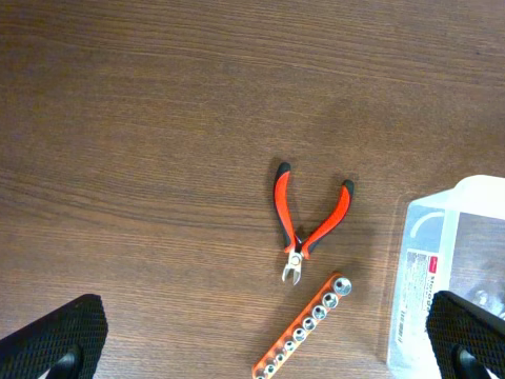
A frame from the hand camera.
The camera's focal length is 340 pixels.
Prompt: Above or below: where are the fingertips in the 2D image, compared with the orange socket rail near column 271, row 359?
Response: In the 2D image, the fingertips are above the orange socket rail near column 271, row 359.

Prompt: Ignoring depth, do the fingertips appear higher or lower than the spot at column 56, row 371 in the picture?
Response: In the picture, the fingertips appear higher than the spot at column 56, row 371.

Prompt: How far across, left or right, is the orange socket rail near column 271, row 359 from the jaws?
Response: For the orange socket rail near column 271, row 359: 0.3 cm right.

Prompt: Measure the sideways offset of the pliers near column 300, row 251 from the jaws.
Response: Roughly 2.9 cm right.

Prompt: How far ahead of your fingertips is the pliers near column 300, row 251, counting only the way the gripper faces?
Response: Approximately 18.8 cm.

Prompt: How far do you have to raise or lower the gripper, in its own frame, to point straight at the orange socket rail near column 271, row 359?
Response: Roughly 19.7 cm down.

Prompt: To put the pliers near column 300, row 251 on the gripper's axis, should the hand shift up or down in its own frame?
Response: To aim directly at the pliers near column 300, row 251, the end effector must shift, in its own frame, down.

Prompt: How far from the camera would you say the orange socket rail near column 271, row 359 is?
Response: 30.4 cm from the camera.

